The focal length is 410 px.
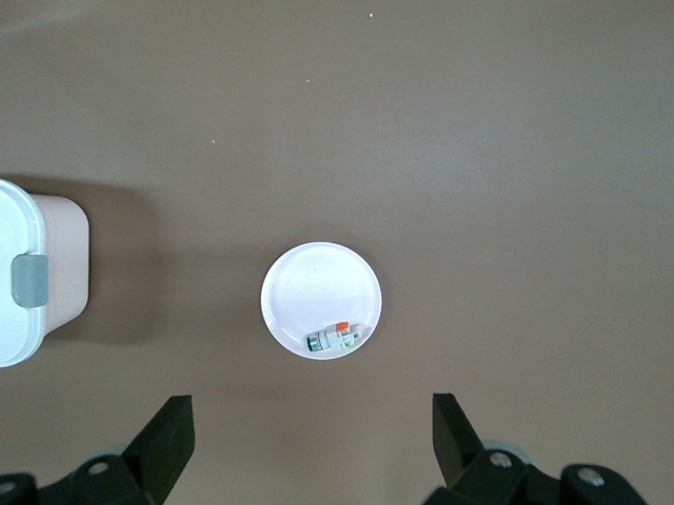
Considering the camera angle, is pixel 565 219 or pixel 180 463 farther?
pixel 565 219

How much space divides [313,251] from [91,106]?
15.96 inches

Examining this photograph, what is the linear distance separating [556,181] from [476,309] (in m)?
0.227

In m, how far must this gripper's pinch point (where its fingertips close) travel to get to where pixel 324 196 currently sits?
0.480

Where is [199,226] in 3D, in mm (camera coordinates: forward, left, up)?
(634, 218, 43)

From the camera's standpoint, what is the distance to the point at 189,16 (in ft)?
1.950

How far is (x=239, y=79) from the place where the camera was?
603 mm

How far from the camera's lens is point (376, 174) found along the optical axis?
614mm

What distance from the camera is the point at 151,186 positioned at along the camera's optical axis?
62.9 centimetres

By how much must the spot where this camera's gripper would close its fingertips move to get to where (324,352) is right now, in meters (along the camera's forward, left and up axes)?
(0.467, 0.012, -0.093)

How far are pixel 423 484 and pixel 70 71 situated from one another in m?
0.863

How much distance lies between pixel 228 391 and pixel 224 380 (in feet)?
0.067

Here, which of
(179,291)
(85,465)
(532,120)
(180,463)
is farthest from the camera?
(179,291)

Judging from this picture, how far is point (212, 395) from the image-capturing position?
66.8 centimetres

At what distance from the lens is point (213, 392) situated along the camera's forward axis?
668 mm

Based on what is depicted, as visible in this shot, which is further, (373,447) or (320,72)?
(373,447)

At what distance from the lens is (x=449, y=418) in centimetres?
12.8

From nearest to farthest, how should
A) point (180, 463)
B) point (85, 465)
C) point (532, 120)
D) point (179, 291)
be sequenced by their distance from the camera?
1. point (85, 465)
2. point (180, 463)
3. point (532, 120)
4. point (179, 291)

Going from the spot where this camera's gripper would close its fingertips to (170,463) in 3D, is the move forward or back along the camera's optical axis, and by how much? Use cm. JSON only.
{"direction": "back", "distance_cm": 3.4}

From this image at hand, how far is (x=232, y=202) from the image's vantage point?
0.627 m

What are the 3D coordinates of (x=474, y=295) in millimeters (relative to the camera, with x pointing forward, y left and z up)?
(632, -210, -64)

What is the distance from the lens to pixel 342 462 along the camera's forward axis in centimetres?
67.6

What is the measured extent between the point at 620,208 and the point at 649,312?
0.560ft

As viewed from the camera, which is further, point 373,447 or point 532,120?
point 373,447

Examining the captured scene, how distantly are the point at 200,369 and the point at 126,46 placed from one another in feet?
1.678

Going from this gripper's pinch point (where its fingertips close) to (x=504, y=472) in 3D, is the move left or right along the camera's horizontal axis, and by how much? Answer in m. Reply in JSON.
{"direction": "right", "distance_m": 0.051}

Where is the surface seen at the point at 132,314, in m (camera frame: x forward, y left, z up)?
(0.656, 0.335, -0.097)
